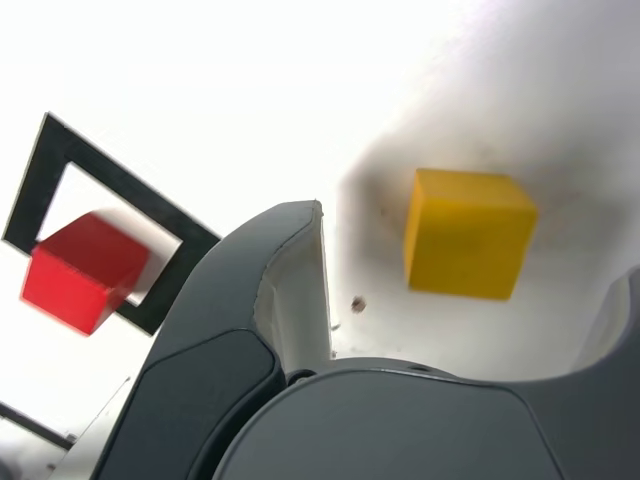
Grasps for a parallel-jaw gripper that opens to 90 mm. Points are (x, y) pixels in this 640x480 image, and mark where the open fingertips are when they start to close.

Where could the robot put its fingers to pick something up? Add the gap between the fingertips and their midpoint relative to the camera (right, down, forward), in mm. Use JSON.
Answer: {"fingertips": [[377, 205], [541, 220]], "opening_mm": 68, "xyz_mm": [60, -12, 167]}

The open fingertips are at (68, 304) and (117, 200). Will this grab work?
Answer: Yes

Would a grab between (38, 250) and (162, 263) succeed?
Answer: Yes

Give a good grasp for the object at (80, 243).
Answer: [[31, 230], [167, 300]]

